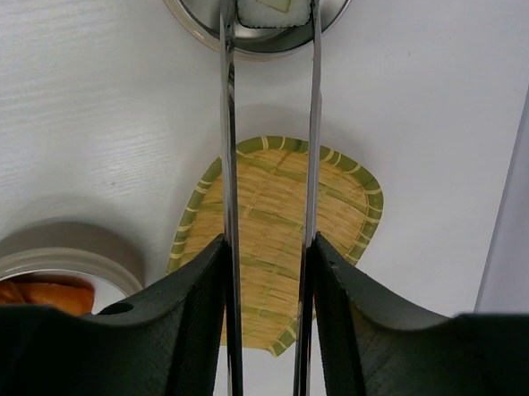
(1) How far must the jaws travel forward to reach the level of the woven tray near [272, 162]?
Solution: Around 10.6 cm to go.
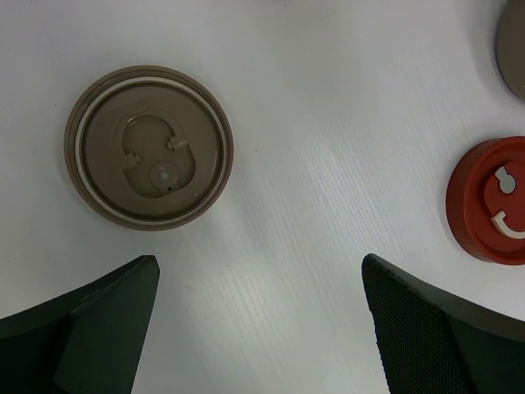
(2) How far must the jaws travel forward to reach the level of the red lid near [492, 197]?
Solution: Around 13.1 cm to go.
